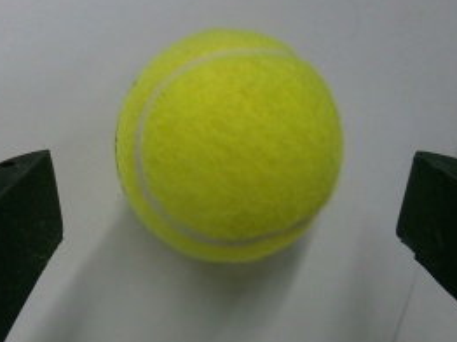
The picture puts the ball at a depth of 83mm.
The real width of the ball is roughly 57mm.
